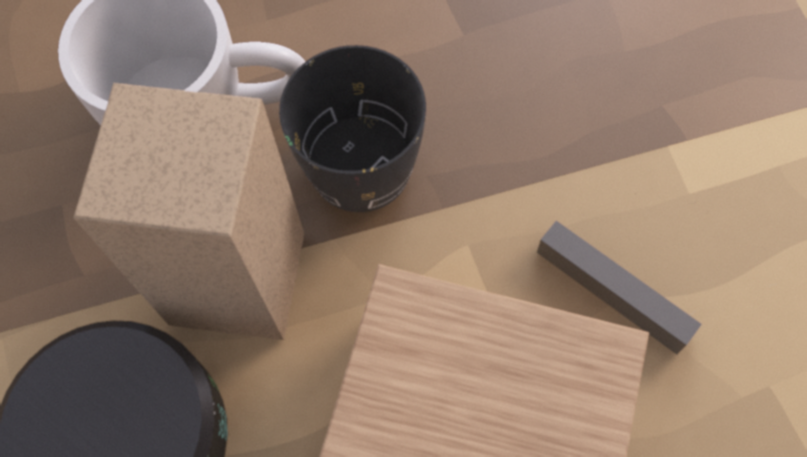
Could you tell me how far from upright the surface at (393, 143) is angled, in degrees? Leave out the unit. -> 90
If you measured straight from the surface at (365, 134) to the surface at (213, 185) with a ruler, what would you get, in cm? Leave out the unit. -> 14.5
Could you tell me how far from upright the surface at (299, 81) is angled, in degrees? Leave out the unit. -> 4
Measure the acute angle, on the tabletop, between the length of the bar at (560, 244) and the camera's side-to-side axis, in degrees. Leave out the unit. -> 40
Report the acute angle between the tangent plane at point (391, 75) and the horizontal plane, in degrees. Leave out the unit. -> 85
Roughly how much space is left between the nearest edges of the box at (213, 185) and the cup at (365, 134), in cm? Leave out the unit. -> 1.2
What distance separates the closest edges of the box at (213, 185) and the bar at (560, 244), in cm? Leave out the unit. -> 10.4
